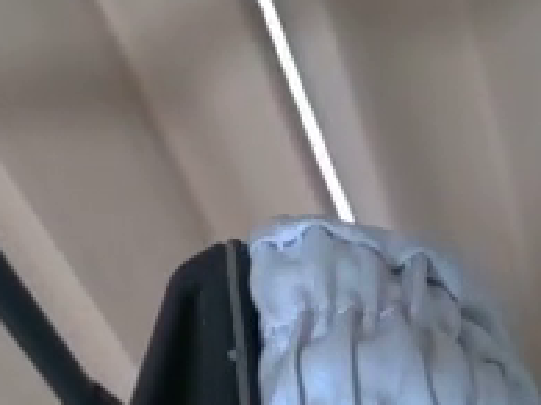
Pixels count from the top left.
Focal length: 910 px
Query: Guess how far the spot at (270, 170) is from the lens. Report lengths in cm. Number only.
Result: 69.9
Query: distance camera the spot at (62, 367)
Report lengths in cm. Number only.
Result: 42.3
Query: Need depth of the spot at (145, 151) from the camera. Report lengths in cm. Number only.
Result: 72.2
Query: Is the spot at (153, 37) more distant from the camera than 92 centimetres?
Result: Nope
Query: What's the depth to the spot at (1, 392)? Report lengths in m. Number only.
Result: 0.908
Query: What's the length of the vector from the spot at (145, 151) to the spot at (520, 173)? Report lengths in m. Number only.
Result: 0.286
